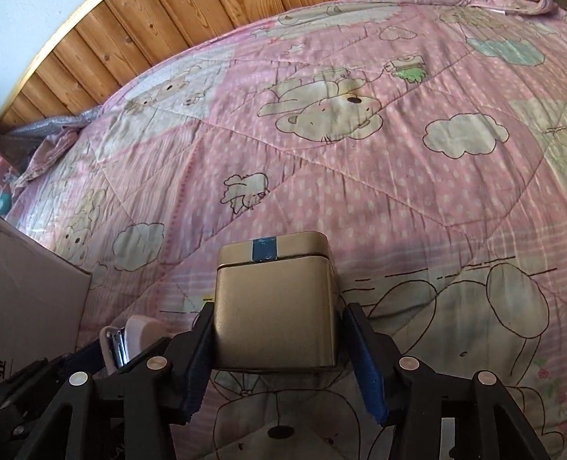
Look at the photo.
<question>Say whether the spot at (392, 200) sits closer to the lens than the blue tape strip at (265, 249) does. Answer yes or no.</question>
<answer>No.</answer>
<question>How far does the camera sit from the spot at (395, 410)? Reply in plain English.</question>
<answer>Looking through the camera, the spot at (395, 410) is about 60 millimetres away.</answer>
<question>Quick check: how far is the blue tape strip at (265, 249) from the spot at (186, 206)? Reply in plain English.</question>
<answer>In the real scene, the blue tape strip at (265, 249) and the spot at (186, 206) are separated by 122 millimetres, point to point.</answer>
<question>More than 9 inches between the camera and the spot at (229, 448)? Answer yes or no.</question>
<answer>No.</answer>
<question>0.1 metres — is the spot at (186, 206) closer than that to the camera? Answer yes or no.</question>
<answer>No.</answer>
